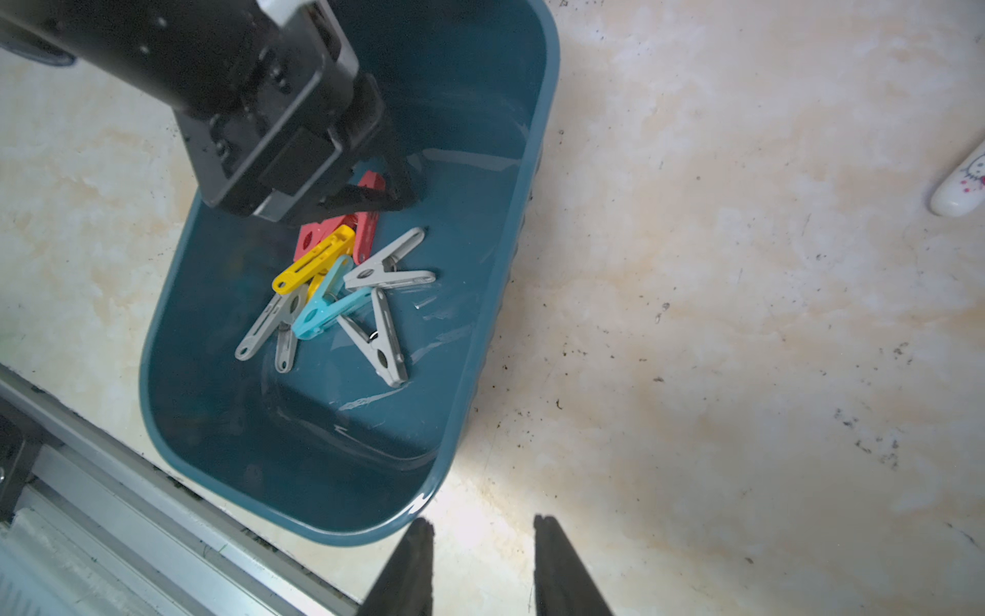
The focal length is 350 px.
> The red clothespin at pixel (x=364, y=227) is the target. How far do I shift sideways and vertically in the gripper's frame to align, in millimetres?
78 millimetres left; 40 millimetres up.
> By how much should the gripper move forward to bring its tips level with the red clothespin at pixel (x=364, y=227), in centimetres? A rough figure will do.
15 centimetres.
